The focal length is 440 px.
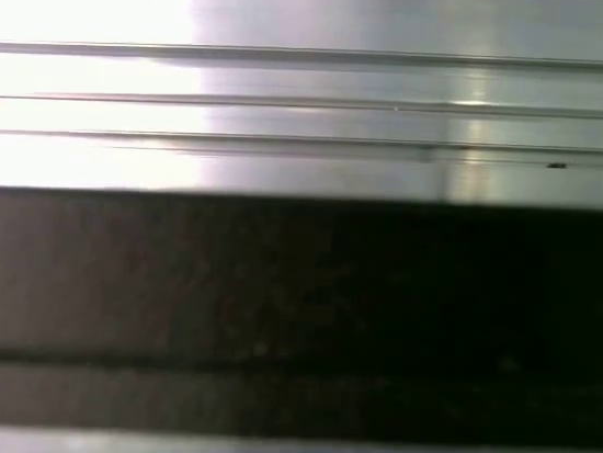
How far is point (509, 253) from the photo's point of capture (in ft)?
0.44

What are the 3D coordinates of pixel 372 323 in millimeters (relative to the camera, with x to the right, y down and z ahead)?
(22, 30, 133)

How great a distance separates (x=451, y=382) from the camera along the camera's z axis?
0.13m

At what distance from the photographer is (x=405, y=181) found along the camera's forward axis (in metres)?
0.20

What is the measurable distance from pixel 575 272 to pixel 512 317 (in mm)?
25

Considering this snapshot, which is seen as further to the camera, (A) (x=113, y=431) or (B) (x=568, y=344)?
(A) (x=113, y=431)

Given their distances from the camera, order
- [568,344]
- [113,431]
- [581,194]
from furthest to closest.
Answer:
[581,194] > [113,431] > [568,344]

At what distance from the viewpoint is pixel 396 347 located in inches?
5.23

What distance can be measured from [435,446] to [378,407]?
0.084ft

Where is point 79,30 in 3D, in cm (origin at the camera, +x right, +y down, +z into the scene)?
(-10.2, -9.0, 20.0)

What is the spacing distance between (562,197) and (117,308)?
0.647 feet

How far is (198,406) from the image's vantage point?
135mm

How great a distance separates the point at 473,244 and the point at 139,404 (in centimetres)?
11.9

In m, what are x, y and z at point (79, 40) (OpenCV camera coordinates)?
(-0.103, -0.086, 0.201)

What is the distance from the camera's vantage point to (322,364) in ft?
0.44

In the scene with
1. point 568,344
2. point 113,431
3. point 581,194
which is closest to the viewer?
point 568,344

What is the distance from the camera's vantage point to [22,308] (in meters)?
0.17

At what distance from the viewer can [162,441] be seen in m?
0.16

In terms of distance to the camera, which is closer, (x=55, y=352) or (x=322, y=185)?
(x=55, y=352)

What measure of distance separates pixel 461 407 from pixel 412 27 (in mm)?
159

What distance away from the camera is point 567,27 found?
194 mm

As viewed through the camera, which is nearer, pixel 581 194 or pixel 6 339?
pixel 6 339
